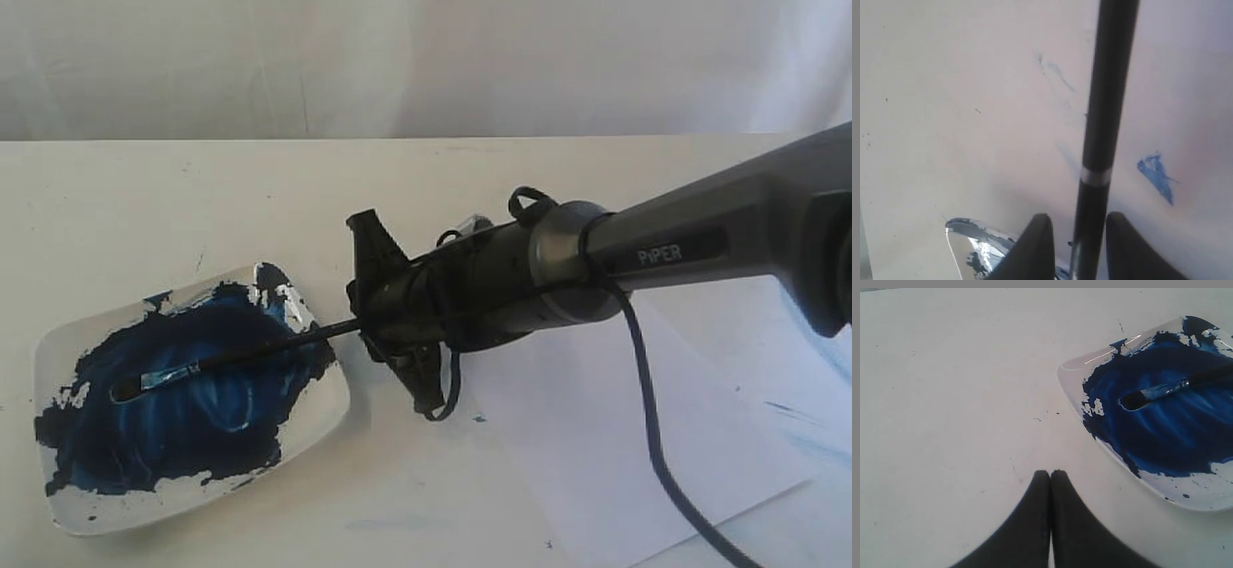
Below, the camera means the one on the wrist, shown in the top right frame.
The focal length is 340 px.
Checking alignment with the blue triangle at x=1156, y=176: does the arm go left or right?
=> right
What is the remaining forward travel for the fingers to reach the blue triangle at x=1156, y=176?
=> 2.2 centimetres
